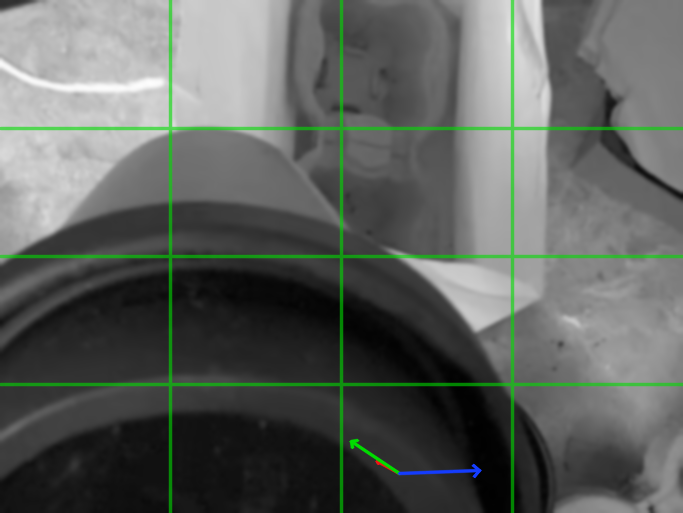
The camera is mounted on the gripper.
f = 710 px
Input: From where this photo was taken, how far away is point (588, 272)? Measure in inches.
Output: 19.8
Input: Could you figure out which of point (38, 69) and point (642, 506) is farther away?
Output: point (38, 69)
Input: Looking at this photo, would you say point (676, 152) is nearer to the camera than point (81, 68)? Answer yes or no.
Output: Yes
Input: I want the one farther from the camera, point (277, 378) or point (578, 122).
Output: point (578, 122)
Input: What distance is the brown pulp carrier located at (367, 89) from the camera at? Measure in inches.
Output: 18.9
